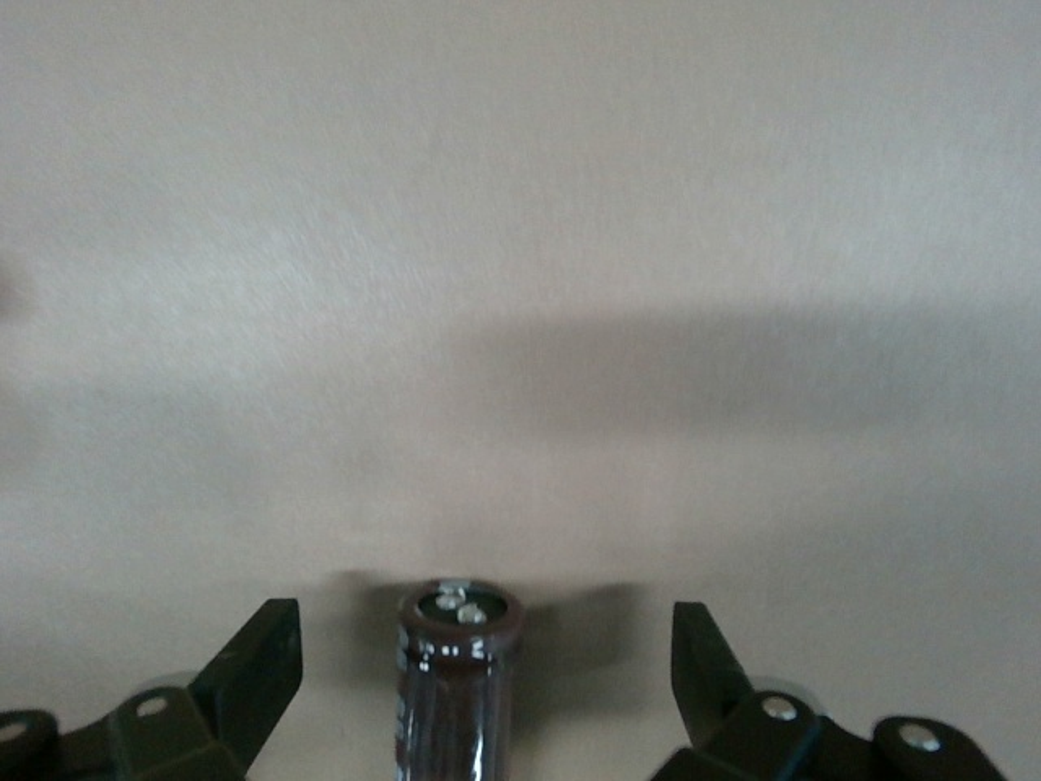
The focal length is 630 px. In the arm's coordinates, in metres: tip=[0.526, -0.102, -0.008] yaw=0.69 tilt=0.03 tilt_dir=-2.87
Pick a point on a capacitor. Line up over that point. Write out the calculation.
Capacitor: pixel (457, 625)
Where the gripper would land: (486, 635)
Error right in the image ≈ -0.004 m
Error up in the image ≈ 0.012 m
Image right, in the arm's axes = (cos(yaw), sin(yaw)) = (cos(0.69), sin(0.69)) = (0.771, 0.637)
Image up, in the arm's axes = (-sin(yaw), cos(yaw)) = (-0.637, 0.771)
Move = error right · image right + error up · image up = -0.004 · (0.771, 0.637) + 0.012 · (-0.637, 0.771) = (-0.011, 0.007) m
Target = tip + move = (0.526, -0.102) + (-0.011, 0.007) = (0.515, -0.095) m
Distance to move = √((-0.011)² + 0.007²) = 0.013 m
Already lined up (within 0.02 m)? 0.013 < 0.02, so yes
